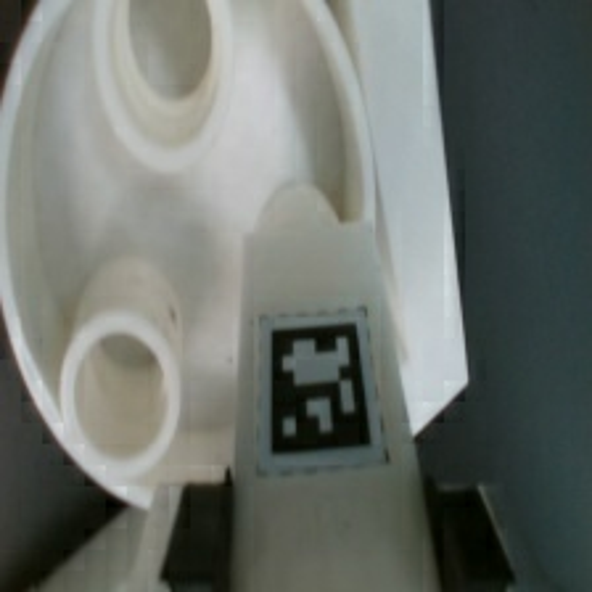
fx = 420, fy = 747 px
Prompt: Along the viewing direction, how far away is pixel (421, 292)?
A) 5.4 inches
B) 1.8 inches
C) 3.1 inches
D) 9.5 inches
Response: A

Prompt: Using depth, how far is pixel (474, 122) from pixel (553, 241)?
A) 0.6 inches
B) 1.1 inches
C) 2.3 inches
Response: C

Prompt: Could you estimate how far pixel (165, 212) is from the camera?
A) 15.6 inches
B) 7.5 inches
C) 5.2 inches
D) 10.8 inches
Response: C

Prompt: What's the z-distance of pixel (500, 133) from the camera?
A) 10.6 inches
B) 4.0 inches
C) 6.5 inches
Response: C

Prompt: What's the z-distance of pixel (577, 107) from the camera?
A) 6.7 inches
B) 13.1 inches
Response: A

Prompt: Report the depth value at pixel (72, 484).
A) 2.0 inches
B) 6.2 inches
C) 4.2 inches
D) 2.9 inches
Response: B

Prompt: Tell which is farther away: pixel (474, 122) or pixel (553, 241).
A) pixel (474, 122)
B) pixel (553, 241)
Response: B

